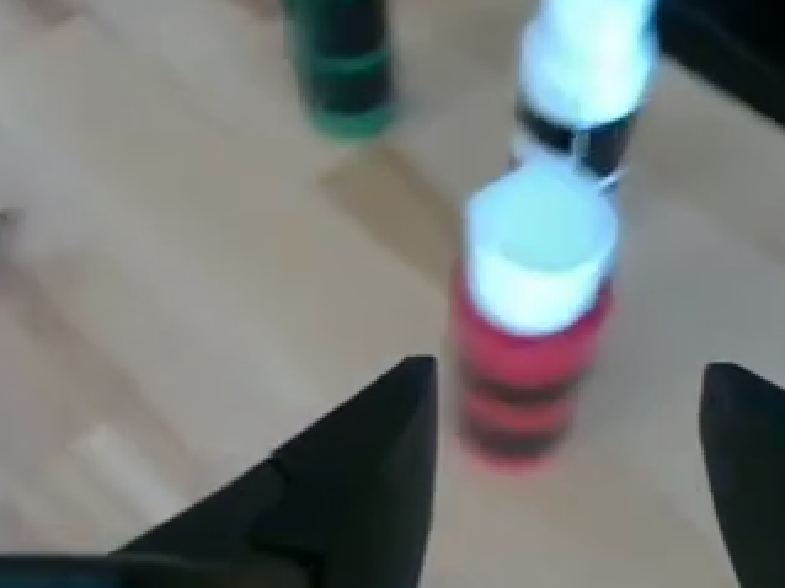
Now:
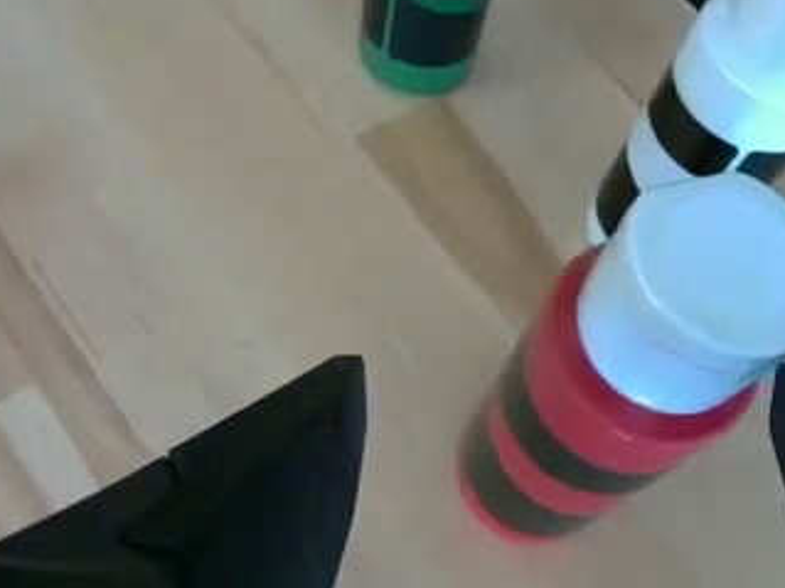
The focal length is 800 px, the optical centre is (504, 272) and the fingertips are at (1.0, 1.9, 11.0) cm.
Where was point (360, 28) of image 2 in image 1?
[300, 96]
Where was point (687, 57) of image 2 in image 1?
[524, 73]
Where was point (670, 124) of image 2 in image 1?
[531, 121]
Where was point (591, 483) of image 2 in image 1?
[533, 404]
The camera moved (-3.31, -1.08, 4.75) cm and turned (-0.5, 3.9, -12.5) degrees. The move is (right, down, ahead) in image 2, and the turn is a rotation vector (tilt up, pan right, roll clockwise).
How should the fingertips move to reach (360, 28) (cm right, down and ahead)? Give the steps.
Match in image 1: (300, 96)
Lens distortion: small
Without the rotation = (300, 96) rotated by (0.5, -3.9, 12.5) degrees = (286, 39)
Shift in x = 286 - 360 = -74 px
Pixels from centre = 286 - 504 = -218 px
Depth = (focal length * move right - pixels from centre * move ahead) / shift = (800 * (-3.31) - (-218) * 4.75) / (-74) = (-2648 - (-1035.5)) / (-74) = -1612.5 / (-74) = 21.8 cm
Right of the camera = (x - centre x) * depth / focal length = (360 - 504) * 21.8 / 800 = -3.9 cm
Down from the camera = (y - centre y) * depth / focal length = (28 - 272) * 21.8 / 800 = -6.6 cm
Offset = (right, down, depth) - fingertips = (-3.9, -6.6, 21.8) - (1.0, 1.9, 11.0) = (-4.9, -8.5, 10.8) cm
Between the fingers? no
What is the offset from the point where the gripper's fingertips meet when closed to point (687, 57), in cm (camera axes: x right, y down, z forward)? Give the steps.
Match in image 1: (524, 73)
Lens distortion: small
Without the rotation = (524, 73) rotated by (0.5, -3.9, 12.5) degrees = (513, 69)
Shift in x = 513 - 687 = -174 px
Pixels from centre = 513 - 504 = 9 px
Depth = (focal length * move right - pixels from centre * move ahead) / shift = (800 * (-3.31) - 9 * 4.75) / (-174) = (-2648 - 42.75) / (-174) = -2690.75 / (-174) = 15.5 cm
Right of the camera = (x - centre x) * depth / focal length = (687 - 504) * 15.5 / 800 = 3.5 cm
Down from the camera = (y - centre y) * depth / focal length = (57 - 272) * 15.5 / 800 = -4.2 cm
Offset = (right, down, depth) - fingertips = (3.5, -4.2, 15.5) - (1.0, 1.9, 11.0) = (2.5, -6.1, 4.5) cm
Between the fingers? no
